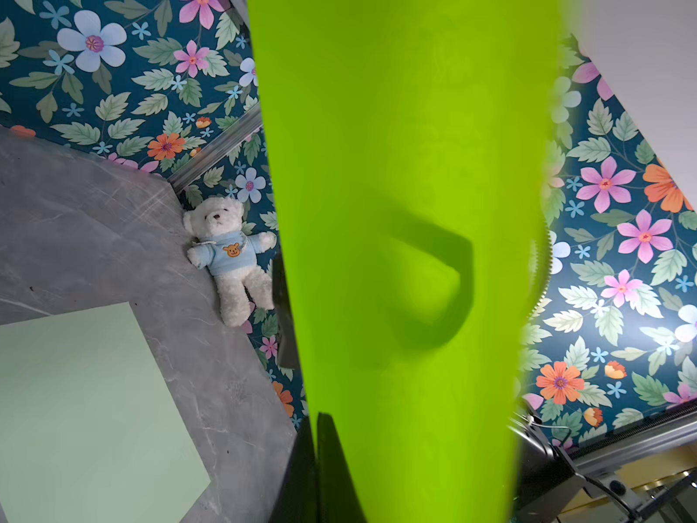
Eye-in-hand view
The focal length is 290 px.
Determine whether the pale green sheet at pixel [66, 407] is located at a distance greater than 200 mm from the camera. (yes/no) yes
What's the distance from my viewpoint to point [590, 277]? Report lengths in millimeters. about 667 mm
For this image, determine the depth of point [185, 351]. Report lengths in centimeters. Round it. about 52 cm
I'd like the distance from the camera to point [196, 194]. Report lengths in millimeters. about 808 mm
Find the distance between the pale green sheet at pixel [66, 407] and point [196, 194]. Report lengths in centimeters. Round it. about 61 cm
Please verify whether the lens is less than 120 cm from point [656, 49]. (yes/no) yes
